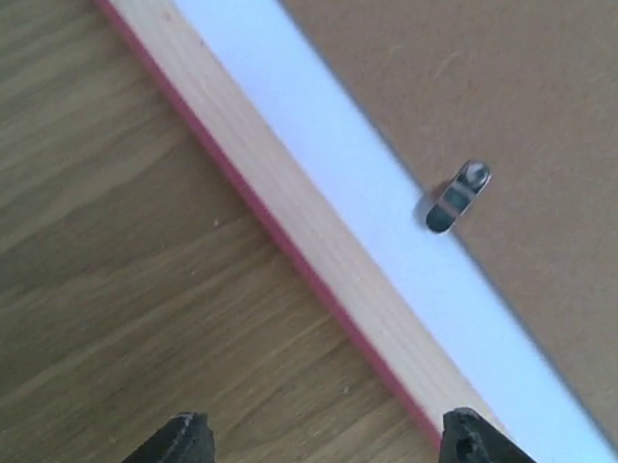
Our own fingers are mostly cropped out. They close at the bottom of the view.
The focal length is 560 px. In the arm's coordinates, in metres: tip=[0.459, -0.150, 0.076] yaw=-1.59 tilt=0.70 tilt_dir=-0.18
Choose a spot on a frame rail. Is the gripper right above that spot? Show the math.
Frame rail: at (282, 199)
Where the gripper would land: (298, 424)
Offset right in the image ~ -0.005 m
Offset up in the image ~ 0.058 m
Image right, in the arm's axes = (cos(yaw), sin(yaw)) = (cos(-1.59), sin(-1.59)) = (-0.019, -1.000)
Image up, in the arm's axes = (-sin(yaw), cos(yaw)) = (1.000, -0.019)
Move = offset right * image right + offset up * image up = -0.005 * (-0.019, -1.000) + 0.058 * (1.000, -0.019) = (0.058, 0.004) m
Goal = tip + move = (0.459, -0.150) + (0.058, 0.004) = (0.517, -0.146) m
Length of the move = sqrt(0.058**2 + 0.004**2) = 0.058 m
Lined up (within 0.02 m)? 0.058 >= 0.02, so no
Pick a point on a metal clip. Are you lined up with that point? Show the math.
Metal clip: at (456, 196)
Where the gripper would land: (298, 424)
Offset right in the image ~ 0.047 m
Offset up in the image ~ 0.065 m
Image right, in the arm's axes = (cos(yaw), sin(yaw)) = (cos(-1.59), sin(-1.59)) = (-0.019, -1.000)
Image up, in the arm's axes = (-sin(yaw), cos(yaw)) = (1.000, -0.019)
Move = offset right * image right + offset up * image up = 0.047 * (-0.019, -1.000) + 0.065 * (1.000, -0.019) = (0.064, -0.048) m
Goal = tip + move = (0.459, -0.150) + (0.064, -0.048) = (0.523, -0.198) m
Length of the move = sqrt(0.064**2 + (-0.048)**2) = 0.080 m
Lined up (within 0.02 m)? 0.080 >= 0.02, so no
